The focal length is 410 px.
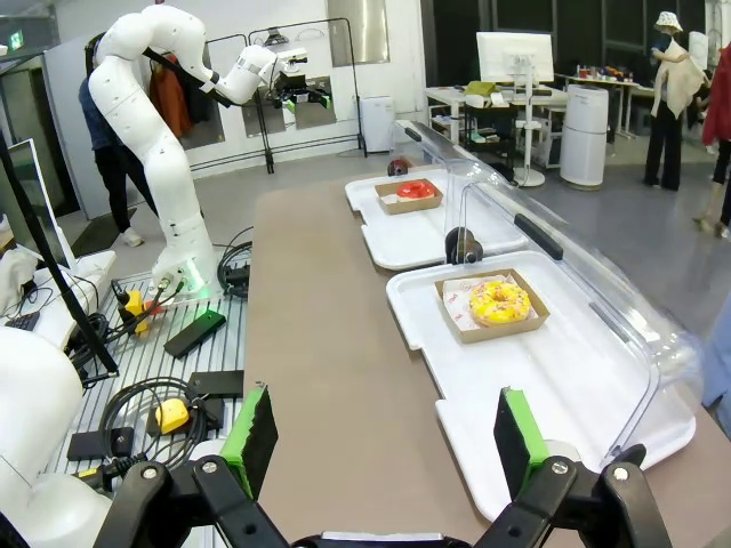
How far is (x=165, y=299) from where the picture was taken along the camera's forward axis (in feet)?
3.109

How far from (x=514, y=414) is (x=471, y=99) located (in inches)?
120.69

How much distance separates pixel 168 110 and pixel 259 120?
0.961 meters

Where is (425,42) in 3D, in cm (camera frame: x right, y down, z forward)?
(58.9, -241.5, 365.3)

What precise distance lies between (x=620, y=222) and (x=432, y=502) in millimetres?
3049

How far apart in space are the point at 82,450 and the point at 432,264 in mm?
754

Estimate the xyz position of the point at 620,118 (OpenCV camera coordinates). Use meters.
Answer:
(3.116, -2.029, 4.136)

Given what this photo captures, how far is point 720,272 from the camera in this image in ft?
6.865

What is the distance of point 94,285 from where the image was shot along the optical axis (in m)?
0.969

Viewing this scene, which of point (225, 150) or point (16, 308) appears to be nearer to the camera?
point (16, 308)

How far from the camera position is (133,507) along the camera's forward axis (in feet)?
0.244

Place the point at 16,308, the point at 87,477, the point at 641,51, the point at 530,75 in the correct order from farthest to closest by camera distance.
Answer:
the point at 641,51, the point at 530,75, the point at 16,308, the point at 87,477

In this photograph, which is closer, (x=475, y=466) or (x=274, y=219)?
(x=475, y=466)

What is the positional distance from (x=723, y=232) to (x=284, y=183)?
151.24 inches

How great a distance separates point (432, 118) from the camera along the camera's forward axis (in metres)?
3.672

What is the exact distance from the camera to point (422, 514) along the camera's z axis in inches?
15.03

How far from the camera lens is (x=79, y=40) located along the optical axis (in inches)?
109.51

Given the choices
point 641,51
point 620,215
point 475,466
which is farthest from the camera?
point 641,51

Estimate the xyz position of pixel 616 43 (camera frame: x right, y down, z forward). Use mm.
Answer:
(3044, -2925, 3798)

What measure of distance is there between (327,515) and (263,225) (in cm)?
74.2

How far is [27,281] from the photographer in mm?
954

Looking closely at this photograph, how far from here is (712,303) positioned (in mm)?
1860

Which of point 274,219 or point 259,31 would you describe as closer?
point 274,219
